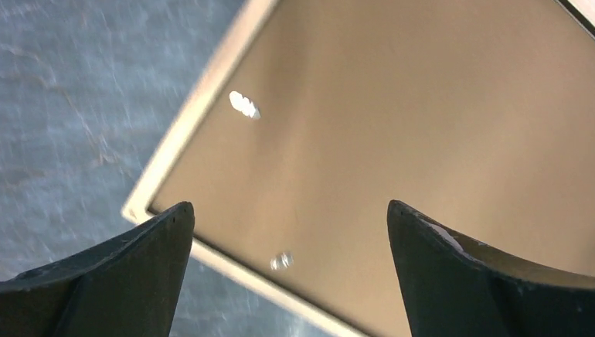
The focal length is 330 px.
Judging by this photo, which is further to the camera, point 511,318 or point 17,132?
point 17,132

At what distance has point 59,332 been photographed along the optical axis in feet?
0.204

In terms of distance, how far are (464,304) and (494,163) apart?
0.763ft

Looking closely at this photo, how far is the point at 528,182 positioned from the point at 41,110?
0.405 metres

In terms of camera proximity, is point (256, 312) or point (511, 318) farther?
point (256, 312)

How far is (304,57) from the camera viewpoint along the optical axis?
9.87 inches

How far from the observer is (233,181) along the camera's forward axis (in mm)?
284

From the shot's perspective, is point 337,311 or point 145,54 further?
point 337,311

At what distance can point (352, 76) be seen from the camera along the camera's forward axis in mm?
256

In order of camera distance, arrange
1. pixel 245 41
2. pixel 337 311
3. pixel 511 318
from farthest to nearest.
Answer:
pixel 337 311
pixel 245 41
pixel 511 318

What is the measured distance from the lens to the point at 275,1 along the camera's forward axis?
0.238 meters

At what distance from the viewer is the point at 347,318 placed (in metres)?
0.334

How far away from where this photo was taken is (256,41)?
24.7 cm

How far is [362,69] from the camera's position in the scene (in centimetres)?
25.4

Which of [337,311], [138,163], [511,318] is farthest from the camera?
[337,311]

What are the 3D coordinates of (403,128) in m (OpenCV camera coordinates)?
(0.085, -0.032, 0.268)

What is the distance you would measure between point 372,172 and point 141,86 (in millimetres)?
196

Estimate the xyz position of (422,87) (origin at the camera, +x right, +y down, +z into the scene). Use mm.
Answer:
(97, -63, 259)

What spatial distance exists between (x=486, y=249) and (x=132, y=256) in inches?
3.84

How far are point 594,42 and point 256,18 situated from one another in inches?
10.02

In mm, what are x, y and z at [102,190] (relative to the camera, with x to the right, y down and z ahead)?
(-168, 19, 284)

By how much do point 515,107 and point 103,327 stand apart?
30.0 centimetres

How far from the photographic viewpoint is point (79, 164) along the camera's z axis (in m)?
0.275
